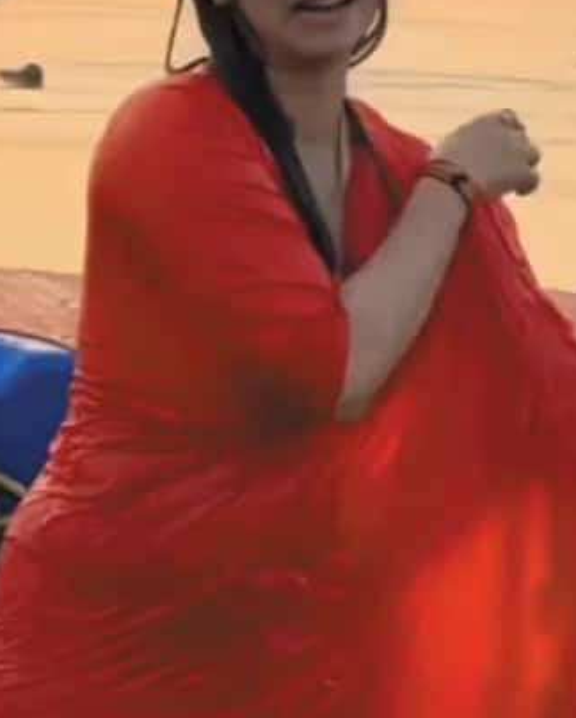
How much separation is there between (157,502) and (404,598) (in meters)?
0.34

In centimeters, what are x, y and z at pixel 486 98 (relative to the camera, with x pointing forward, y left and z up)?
(961, -54, 71)

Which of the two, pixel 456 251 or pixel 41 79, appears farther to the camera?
pixel 41 79

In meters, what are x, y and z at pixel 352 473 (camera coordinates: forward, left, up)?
(3.96, -0.07, -0.13)

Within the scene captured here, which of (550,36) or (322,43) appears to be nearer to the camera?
(322,43)

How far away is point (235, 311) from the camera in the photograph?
3752mm

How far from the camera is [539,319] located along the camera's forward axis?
402 cm

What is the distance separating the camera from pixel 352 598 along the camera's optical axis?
401 cm

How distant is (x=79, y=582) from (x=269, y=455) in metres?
0.27

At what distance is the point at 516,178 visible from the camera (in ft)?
12.8

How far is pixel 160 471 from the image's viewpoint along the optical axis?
3907 millimetres

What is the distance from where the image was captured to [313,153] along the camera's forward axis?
396cm

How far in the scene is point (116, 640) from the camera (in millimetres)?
3973

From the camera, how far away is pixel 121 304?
12.7ft

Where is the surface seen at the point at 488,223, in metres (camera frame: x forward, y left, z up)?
(3.96, -0.22, 0.15)

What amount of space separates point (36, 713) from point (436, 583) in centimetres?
48

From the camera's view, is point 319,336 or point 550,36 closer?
point 319,336

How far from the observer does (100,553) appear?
3.94 m

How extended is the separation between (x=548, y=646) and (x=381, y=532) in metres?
0.29

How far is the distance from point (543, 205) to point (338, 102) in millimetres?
4612

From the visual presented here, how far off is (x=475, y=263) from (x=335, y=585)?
1.30ft
